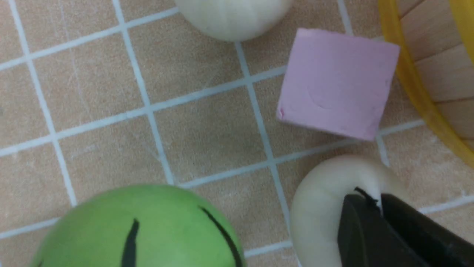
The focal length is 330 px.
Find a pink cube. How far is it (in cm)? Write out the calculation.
Position in the image: (341, 65)
Edge pixels: (286, 71), (388, 94)
Apparent span = √((388 - 286)² + (94 - 71)²) = 105 px
Physical span ≈ 3.5 cm
Depth = focal length × physical span / apparent span = 330 × 3.5 / 105 = 11.0 cm
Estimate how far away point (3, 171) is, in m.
0.162
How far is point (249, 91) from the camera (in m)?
0.152
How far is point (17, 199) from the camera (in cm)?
16.3
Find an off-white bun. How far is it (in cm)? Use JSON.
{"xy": [348, 171], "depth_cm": 12.3}
